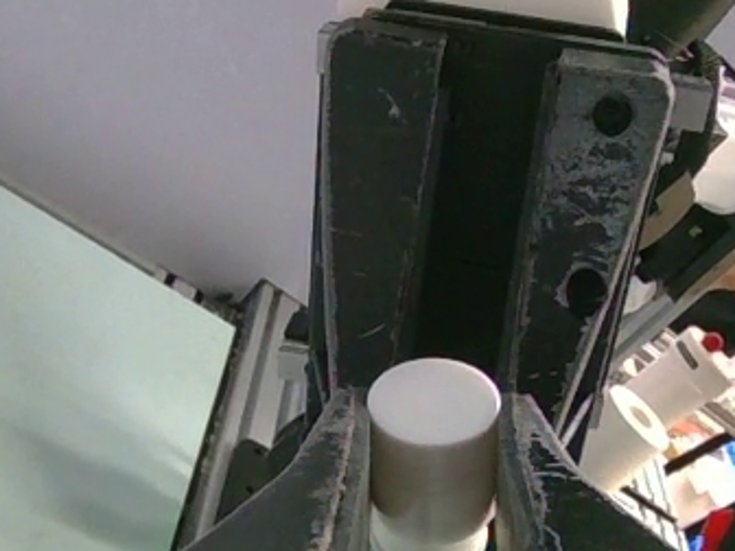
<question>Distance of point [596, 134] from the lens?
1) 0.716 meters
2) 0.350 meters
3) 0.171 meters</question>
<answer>3)</answer>
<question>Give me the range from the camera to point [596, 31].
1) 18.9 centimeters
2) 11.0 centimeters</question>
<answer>1)</answer>
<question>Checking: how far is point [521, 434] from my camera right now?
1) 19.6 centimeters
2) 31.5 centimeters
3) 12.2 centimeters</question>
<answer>3)</answer>
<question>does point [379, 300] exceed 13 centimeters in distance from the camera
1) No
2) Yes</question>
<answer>2)</answer>
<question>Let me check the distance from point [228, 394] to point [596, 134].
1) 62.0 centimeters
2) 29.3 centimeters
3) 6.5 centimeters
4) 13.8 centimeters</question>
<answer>1)</answer>
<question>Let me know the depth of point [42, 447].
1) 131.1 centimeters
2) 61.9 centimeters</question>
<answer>2)</answer>
